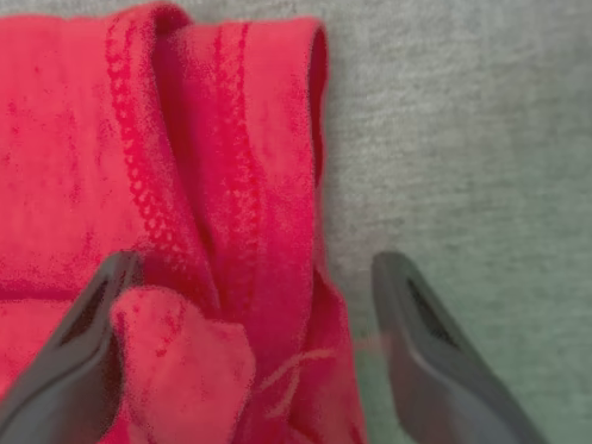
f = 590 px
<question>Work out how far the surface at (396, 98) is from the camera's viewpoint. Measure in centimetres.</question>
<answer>10.7 centimetres</answer>
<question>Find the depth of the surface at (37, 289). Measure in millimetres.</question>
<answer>114 millimetres</answer>
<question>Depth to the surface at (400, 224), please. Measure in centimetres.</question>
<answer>10.9 centimetres</answer>
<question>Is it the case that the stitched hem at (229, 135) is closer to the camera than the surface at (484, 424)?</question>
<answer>no</answer>
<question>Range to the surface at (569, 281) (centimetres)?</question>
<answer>10.5 centimetres</answer>
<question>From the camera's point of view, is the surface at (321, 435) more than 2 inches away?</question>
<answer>yes</answer>
